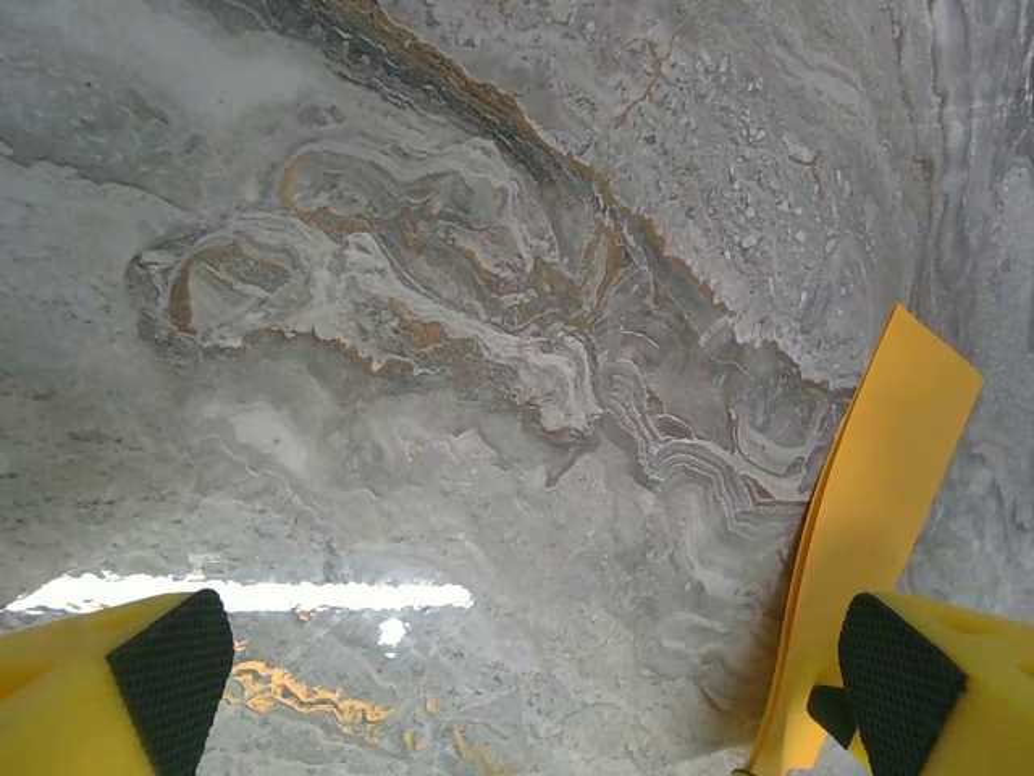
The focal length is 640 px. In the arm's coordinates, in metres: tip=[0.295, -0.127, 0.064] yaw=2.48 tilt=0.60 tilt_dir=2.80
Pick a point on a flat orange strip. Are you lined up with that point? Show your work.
Flat orange strip: at (873, 501)
Spot straight below the gripper: (398, 498)
Error right in the picture ~ 0.197 m
Error up in the picture ~ -0.052 m
Picture right, in the arm's axes = (cos(yaw), sin(yaw)) = (cos(2.48), sin(2.48)) = (-0.789, 0.614)
Picture up, in the arm's axes = (-sin(yaw), cos(yaw)) = (-0.614, -0.789)
Move = error right * picture right + error up * picture up = 0.197 * (-0.789, 0.614) + (-0.052) * (-0.614, -0.789) = (-0.124, 0.162) m
Goal = tip + move = (0.295, -0.127) + (-0.124, 0.162) = (0.171, 0.035) m
Distance to move = sqrt((-0.124)**2 + 0.162**2) = 0.204 m
Lined up (within 0.02 m)? 0.204 >= 0.02, so no
